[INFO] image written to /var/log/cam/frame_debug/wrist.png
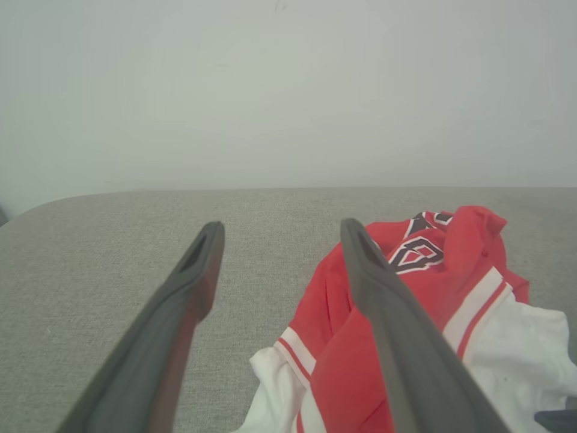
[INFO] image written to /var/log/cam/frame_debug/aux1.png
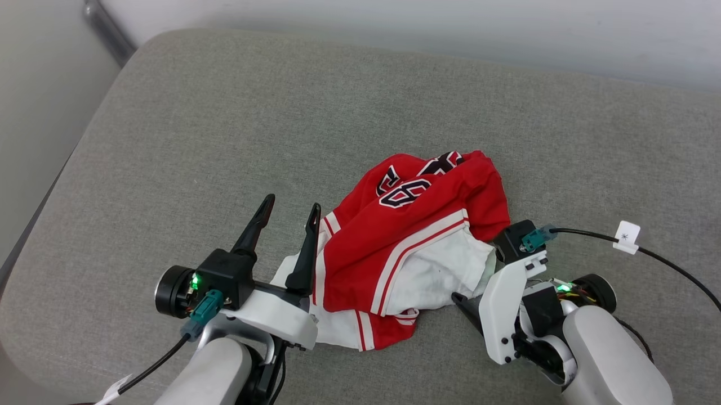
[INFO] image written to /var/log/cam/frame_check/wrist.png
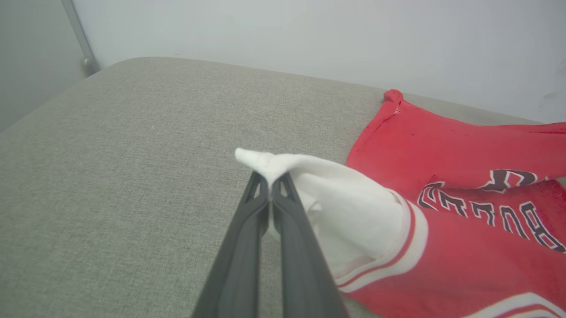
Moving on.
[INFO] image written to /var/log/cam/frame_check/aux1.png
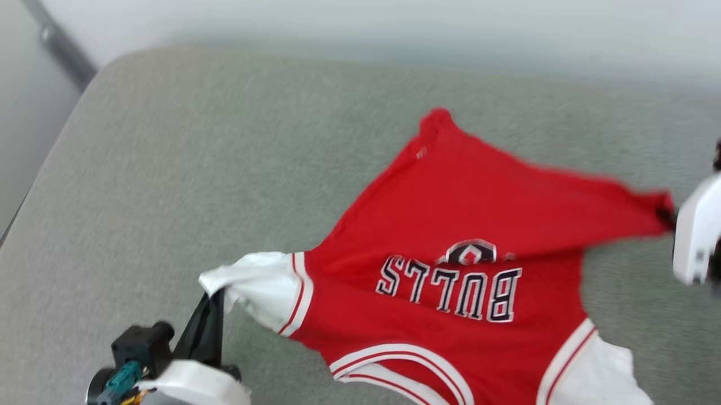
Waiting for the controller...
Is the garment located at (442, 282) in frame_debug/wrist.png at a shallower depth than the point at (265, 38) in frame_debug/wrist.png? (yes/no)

Yes

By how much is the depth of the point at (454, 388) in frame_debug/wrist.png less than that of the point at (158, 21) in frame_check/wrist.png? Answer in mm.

525

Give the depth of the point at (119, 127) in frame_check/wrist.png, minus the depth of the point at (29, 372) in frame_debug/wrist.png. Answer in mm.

44

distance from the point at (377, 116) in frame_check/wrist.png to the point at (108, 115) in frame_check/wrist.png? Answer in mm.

368

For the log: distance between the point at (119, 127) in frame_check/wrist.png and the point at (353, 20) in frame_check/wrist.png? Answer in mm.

558

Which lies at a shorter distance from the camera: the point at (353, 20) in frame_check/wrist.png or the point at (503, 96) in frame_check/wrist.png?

point at (353, 20) in frame_check/wrist.png

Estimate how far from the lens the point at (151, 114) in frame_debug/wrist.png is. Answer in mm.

570

